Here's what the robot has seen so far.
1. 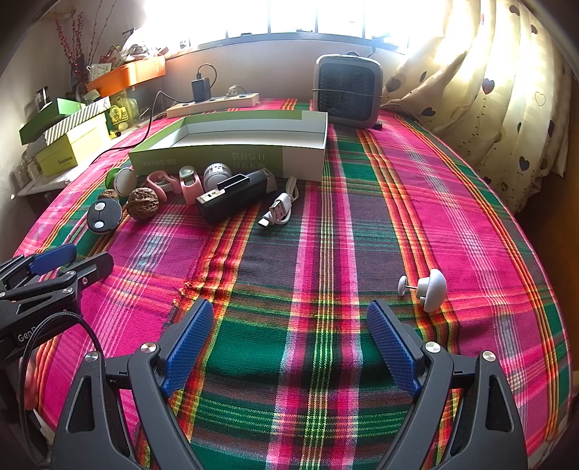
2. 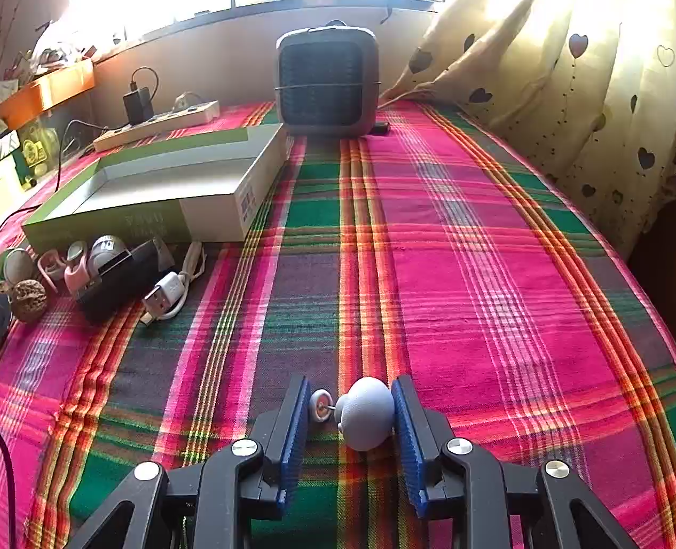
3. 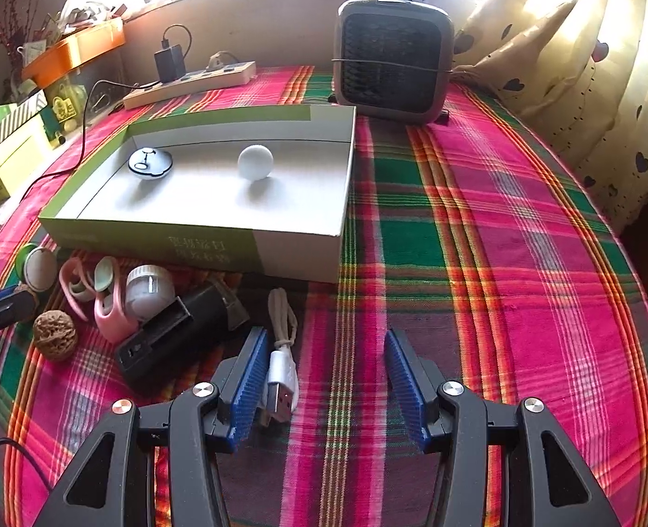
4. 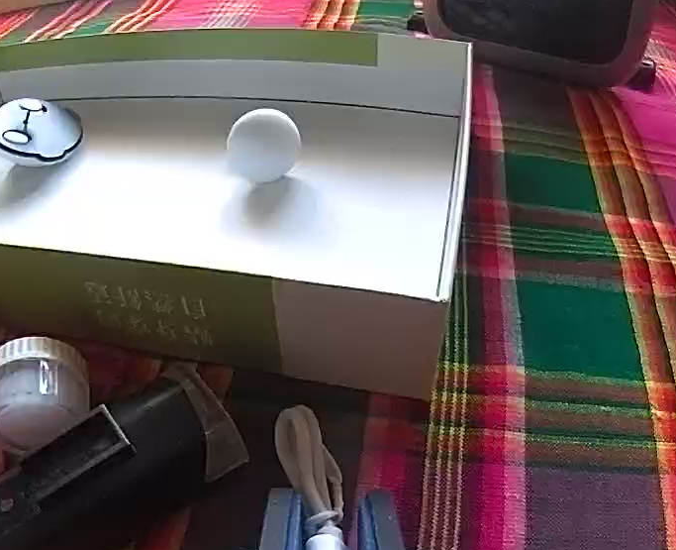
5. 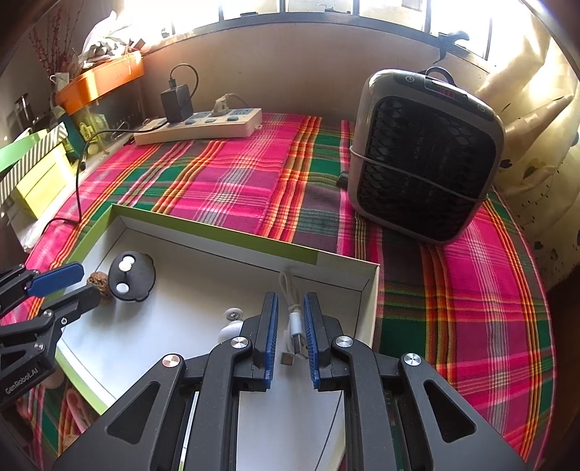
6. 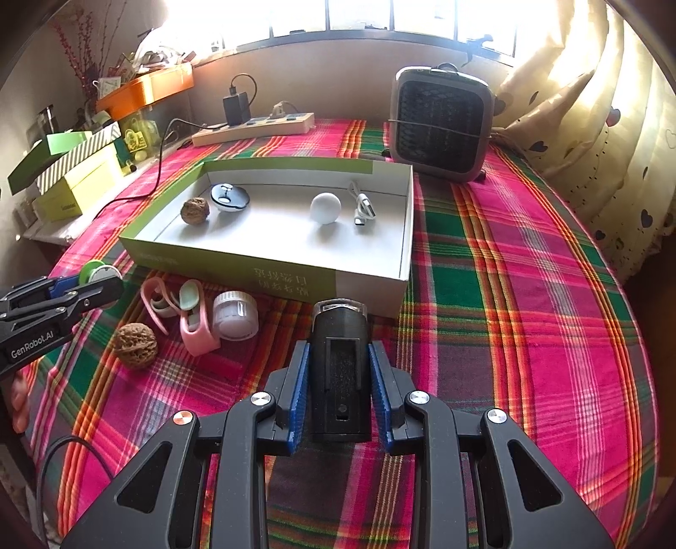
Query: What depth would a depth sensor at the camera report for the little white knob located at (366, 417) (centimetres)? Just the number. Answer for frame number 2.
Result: 9.7
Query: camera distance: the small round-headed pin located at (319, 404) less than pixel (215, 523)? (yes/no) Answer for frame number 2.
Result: No
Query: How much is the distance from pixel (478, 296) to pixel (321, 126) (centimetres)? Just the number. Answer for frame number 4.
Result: 10.5
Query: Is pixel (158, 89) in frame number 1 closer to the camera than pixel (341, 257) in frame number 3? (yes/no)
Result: No
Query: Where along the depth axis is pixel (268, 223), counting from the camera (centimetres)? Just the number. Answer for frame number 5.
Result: 19.4
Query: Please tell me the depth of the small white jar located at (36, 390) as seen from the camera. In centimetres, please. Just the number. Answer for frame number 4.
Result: 12.3
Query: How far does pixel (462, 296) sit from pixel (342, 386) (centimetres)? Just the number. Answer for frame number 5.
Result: 15.0
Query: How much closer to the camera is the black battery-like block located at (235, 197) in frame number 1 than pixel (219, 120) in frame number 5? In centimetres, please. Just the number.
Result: 13.6
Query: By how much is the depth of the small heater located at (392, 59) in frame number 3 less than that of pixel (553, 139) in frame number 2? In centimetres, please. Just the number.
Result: 32.2
